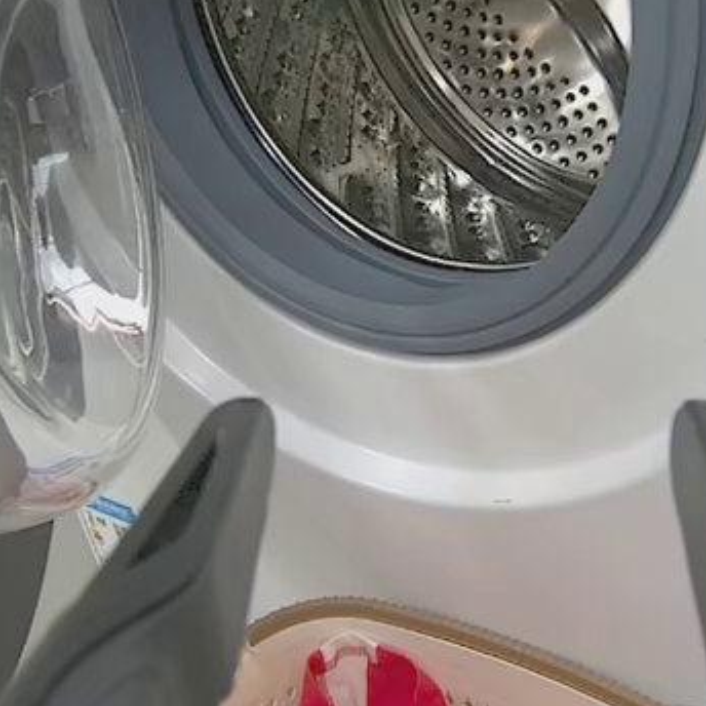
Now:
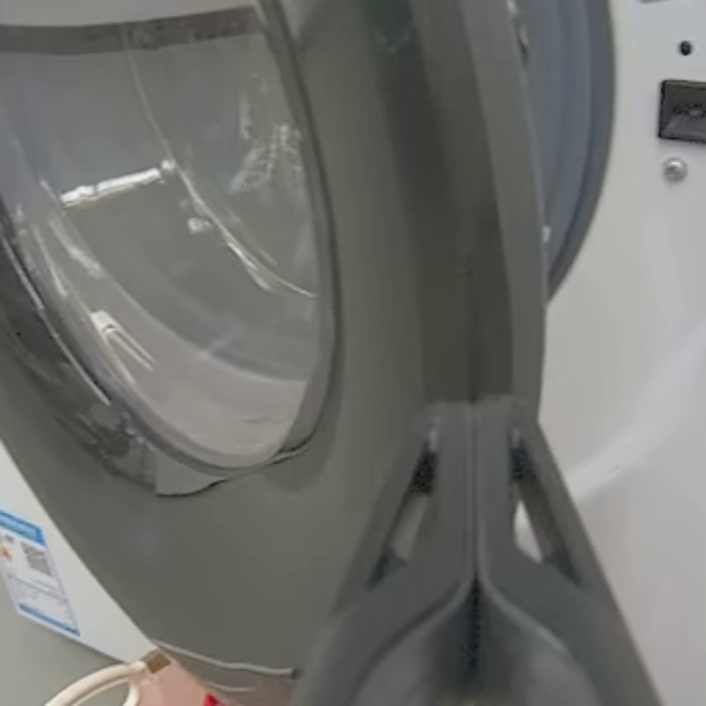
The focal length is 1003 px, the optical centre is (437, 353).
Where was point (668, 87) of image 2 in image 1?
out of view
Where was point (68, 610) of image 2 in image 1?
hidden
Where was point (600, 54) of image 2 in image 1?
out of view
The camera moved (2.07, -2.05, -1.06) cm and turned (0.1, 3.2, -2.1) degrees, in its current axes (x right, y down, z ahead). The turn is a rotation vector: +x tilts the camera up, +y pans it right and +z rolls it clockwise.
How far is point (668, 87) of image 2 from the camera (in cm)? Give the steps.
Same point in image 1: out of view, so can't triangulate
Estimated depth ≈ 36.9 cm
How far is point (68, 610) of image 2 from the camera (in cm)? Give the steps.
Same point in image 1: hidden, so can't triangulate
Estimated depth ≈ 76.4 cm
